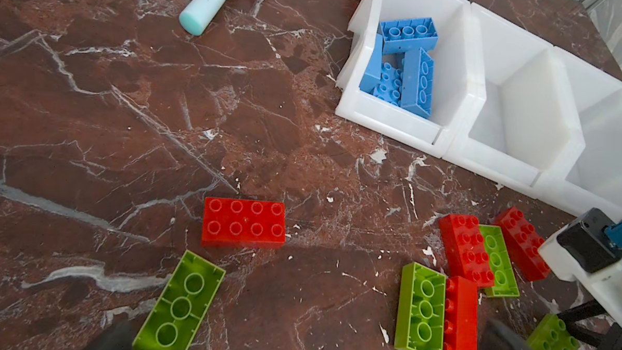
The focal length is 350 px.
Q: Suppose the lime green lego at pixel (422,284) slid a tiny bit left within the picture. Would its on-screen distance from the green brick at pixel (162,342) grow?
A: no
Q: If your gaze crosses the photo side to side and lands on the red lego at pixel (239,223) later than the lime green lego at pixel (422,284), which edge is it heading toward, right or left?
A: left
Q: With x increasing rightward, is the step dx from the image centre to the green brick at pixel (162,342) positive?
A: no
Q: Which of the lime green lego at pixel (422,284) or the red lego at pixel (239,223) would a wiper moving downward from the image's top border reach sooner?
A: the red lego
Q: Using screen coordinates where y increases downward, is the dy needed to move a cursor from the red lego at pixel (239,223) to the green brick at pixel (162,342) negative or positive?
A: positive
